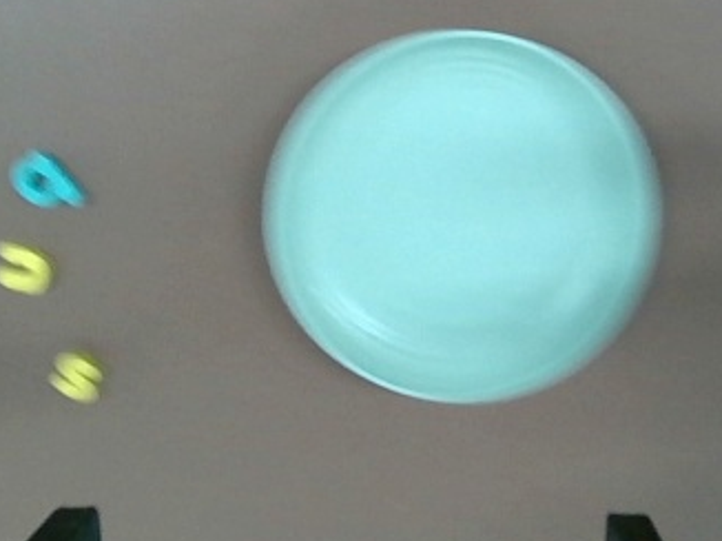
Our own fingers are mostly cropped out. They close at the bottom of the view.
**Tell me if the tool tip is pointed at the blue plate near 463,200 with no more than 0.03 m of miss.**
nope

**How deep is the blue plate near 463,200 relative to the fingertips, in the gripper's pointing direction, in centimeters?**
30.5 cm

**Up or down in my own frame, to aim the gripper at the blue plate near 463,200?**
up

